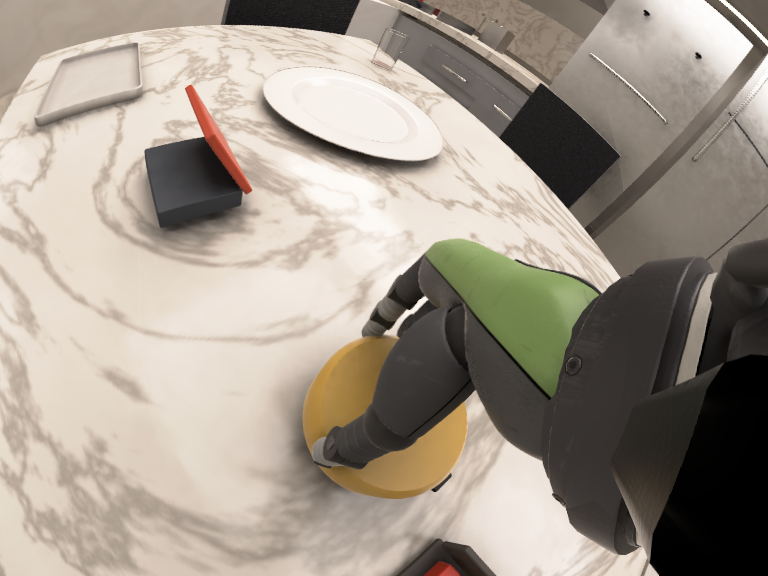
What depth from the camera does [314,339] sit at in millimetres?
238

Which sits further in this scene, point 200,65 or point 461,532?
point 200,65

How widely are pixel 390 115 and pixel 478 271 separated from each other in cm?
51.9

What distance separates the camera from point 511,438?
2.52 inches

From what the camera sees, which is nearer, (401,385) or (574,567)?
(401,385)

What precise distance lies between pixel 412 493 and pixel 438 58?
7.911ft

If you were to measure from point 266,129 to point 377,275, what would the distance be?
25.4cm

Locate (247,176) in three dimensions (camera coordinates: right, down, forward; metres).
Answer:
(-0.147, -0.120, 0.301)

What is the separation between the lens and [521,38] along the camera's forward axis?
2121 mm

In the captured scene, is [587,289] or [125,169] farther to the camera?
[125,169]

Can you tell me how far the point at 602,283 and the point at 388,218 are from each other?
482mm

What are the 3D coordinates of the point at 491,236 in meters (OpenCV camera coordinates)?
(0.153, -0.073, 0.425)

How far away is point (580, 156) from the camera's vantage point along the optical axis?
1.08 meters

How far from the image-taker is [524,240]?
1.523 feet

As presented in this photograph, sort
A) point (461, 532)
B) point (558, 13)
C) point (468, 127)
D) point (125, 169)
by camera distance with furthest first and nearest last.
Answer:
point (558, 13) → point (468, 127) → point (125, 169) → point (461, 532)

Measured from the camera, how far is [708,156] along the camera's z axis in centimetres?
88.7

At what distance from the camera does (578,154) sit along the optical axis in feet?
3.56

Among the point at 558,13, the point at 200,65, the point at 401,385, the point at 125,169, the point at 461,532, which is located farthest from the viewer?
the point at 558,13

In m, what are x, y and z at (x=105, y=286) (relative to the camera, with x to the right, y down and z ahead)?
(-0.221, -0.001, 0.180)

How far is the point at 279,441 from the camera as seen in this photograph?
0.611 feet

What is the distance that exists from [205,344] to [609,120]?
2008 mm

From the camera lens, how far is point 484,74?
5.364 feet

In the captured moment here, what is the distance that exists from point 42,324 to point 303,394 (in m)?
0.23
